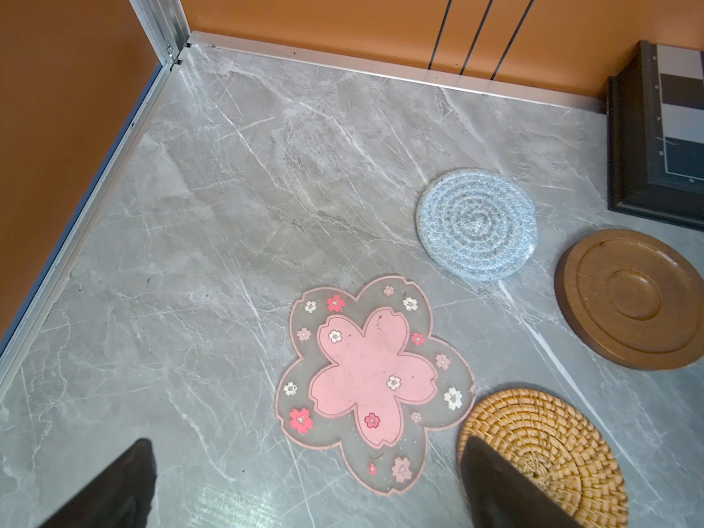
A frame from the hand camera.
**How much approach distance remains between the fingertips and the pink flower coaster at (377, 384)?**
0.126 m

**Are the gripper fingertips closer than 0.4 m to the woven rattan coaster at (533, 429)? Return a boolean.**
True

**How far in front of the end effector tip, along its axis, is the spiral coaster at (477, 233)?**
0.205 m

**What forward advance puts the fingertips level with the dark brown wooden disc at (634, 296)?**
0.159 m

**Give the horizontal offset in the image from the fingertips to the pink flower coaster at (377, 384).**
Right by 0.057 m

**gripper to the spiral coaster at (477, 233): go left or go right?**
Right

**If you want to line up with the dark brown wooden disc at (634, 296), is it a left or a right move?**
Right

